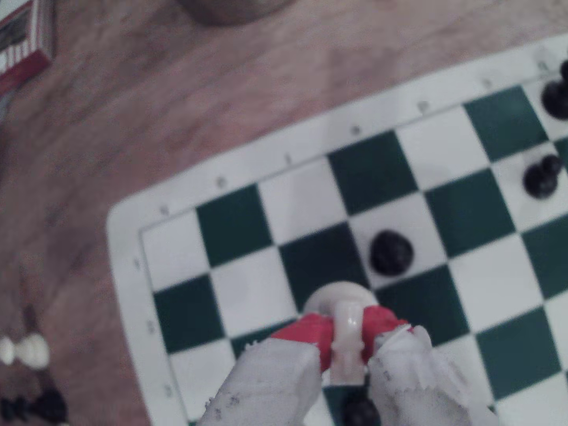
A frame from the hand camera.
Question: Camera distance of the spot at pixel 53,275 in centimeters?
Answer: 28.0

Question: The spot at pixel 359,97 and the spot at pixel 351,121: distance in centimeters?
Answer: 1.5

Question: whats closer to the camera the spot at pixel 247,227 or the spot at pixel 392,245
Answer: spot at pixel 392,245

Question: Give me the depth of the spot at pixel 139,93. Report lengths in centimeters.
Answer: 29.7

